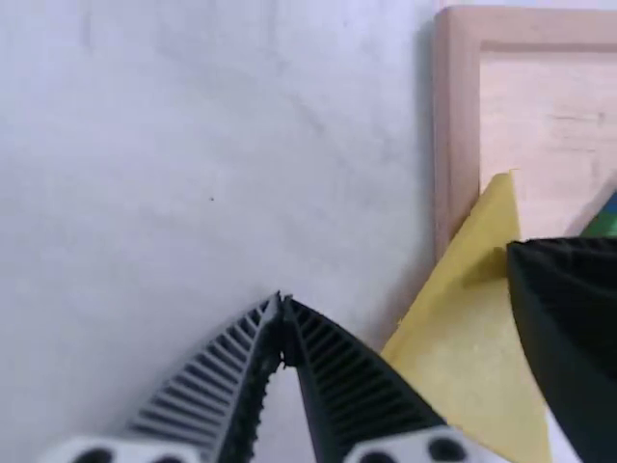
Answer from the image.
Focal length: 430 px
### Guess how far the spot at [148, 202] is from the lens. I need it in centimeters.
The camera is 11.4 cm from the spot at [148, 202].

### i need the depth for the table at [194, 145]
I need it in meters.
Estimated at 0.115 m.

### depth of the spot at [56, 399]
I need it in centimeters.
Its depth is about 11.4 cm.

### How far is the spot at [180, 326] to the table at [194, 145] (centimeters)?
They're about 4.9 cm apart.

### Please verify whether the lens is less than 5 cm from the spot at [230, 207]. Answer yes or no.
No.

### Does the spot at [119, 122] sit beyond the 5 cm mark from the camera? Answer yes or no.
Yes.

